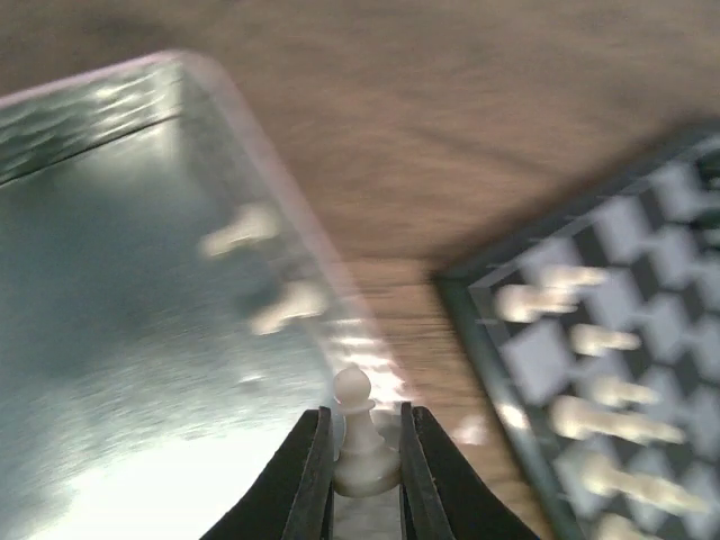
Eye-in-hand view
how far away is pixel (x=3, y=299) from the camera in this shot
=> It's about 14.4 centimetres away.
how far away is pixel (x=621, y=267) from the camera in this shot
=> It's about 24.8 centimetres away.
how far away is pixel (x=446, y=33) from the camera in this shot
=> It's about 23.9 centimetres away.
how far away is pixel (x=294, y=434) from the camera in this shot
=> It's about 7.8 centimetres away.
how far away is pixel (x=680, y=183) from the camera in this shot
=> It's about 28.1 centimetres away.
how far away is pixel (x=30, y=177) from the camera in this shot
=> It's about 15.1 centimetres away.
